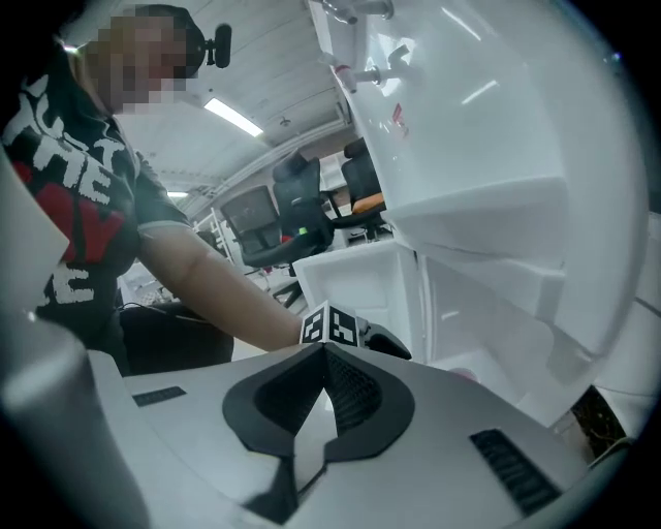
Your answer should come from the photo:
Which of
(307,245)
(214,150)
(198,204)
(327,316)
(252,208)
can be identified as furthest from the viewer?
(198,204)

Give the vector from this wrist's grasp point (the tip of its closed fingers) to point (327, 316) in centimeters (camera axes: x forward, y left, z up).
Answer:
(9.4, -0.4, -1.7)

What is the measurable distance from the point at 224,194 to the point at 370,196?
4.369m

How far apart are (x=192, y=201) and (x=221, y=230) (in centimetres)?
148.9

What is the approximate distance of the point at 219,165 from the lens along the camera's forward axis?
289.8 cm

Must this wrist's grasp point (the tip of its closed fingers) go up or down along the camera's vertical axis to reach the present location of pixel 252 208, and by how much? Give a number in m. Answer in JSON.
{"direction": "up", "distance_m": 0.531}

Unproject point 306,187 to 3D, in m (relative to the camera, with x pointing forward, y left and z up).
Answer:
(1.110, 0.182, 0.581)

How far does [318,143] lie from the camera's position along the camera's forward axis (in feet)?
9.847

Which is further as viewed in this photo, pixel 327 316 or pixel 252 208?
pixel 252 208

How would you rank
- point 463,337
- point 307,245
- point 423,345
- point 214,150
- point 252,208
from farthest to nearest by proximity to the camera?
point 214,150, point 252,208, point 307,245, point 423,345, point 463,337

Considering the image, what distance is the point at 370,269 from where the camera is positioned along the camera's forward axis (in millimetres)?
368

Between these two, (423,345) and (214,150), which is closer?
(423,345)

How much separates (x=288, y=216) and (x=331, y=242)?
521 millimetres

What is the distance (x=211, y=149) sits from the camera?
88.87 inches

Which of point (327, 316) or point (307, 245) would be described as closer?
point (327, 316)

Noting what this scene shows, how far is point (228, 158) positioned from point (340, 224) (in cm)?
364.2

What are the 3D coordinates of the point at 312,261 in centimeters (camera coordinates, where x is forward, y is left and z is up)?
(42.8, 4.9, 0.5)

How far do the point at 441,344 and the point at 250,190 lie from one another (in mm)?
1471

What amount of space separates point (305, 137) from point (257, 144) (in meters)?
1.062

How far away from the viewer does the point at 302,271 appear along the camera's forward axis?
0.452m

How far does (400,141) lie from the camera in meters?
0.176

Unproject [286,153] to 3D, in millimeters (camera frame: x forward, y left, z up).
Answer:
(3152, 1025, 2601)

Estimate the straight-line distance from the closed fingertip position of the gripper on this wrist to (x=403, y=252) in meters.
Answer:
0.261

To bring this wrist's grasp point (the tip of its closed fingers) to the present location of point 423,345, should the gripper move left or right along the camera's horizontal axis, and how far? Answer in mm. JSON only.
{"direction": "right", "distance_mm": 250}

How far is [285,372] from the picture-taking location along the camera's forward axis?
69 mm

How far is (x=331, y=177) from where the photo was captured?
3057mm

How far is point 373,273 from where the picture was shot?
369 mm
